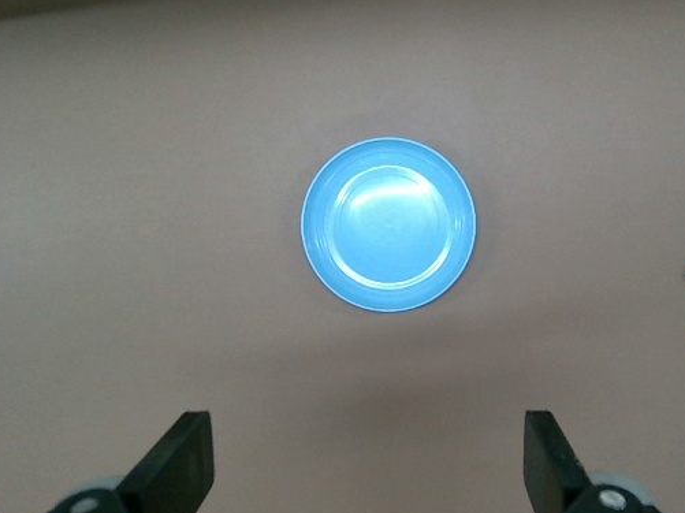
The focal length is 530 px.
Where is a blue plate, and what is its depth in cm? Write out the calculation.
Position in the image: (388, 209)
Edge pixels: (301, 225), (475, 225)
Apparent size = 475 - 301 = 174 px
True size ≈ 19.6 cm
Distance from the camera = focal length × true size / apparent size = 530 × 19.6 / 174 = 59.7 cm
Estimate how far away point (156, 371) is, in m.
0.623
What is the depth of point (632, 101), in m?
0.619
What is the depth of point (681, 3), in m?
0.618
